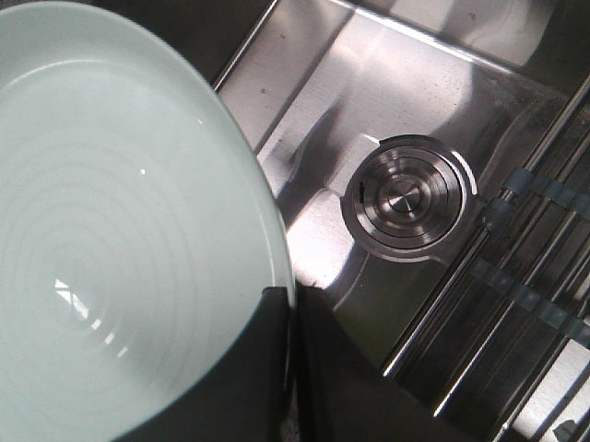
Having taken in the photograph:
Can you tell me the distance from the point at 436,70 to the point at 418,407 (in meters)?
0.472

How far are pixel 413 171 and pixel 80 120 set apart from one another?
364 millimetres

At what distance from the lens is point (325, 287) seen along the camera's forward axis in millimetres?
475

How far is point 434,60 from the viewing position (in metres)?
0.489

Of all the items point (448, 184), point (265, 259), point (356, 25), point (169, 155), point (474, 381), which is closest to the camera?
point (265, 259)

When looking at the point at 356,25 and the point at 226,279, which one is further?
the point at 356,25

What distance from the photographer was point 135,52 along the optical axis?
14.1 centimetres

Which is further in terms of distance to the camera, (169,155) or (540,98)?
(540,98)

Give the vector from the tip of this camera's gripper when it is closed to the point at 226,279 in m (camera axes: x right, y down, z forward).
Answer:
(-0.022, -0.007, 0.024)

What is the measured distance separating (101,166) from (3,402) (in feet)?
0.306

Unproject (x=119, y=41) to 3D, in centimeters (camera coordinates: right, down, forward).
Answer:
(-5.4, -5.1, 14.1)

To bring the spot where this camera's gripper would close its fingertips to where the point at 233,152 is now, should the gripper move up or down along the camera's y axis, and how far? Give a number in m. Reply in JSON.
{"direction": "up", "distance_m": 0.045}

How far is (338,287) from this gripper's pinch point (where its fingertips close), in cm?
35.7

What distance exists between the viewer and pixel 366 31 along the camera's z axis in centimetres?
52.5

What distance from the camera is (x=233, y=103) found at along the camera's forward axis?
1.846 feet

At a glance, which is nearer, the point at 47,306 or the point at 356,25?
the point at 47,306

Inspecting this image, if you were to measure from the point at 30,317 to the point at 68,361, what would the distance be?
0.076ft

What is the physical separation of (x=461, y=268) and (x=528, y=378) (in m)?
0.111

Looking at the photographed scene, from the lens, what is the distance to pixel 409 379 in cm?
43.0

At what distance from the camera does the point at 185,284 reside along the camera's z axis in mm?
150

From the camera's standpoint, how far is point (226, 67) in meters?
0.551

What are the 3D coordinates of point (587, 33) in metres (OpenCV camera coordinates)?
(0.262, -0.156, 0.410)

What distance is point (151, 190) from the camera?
6.09 inches

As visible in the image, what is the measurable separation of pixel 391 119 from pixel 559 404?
30.4 centimetres

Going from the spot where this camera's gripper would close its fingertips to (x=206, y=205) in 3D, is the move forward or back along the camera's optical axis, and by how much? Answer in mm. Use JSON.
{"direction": "forward", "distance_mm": 27}

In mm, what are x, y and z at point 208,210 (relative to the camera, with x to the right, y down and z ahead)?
(-28, 1, 147)

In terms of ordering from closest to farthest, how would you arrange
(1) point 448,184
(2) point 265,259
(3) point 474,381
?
(2) point 265,259 → (3) point 474,381 → (1) point 448,184
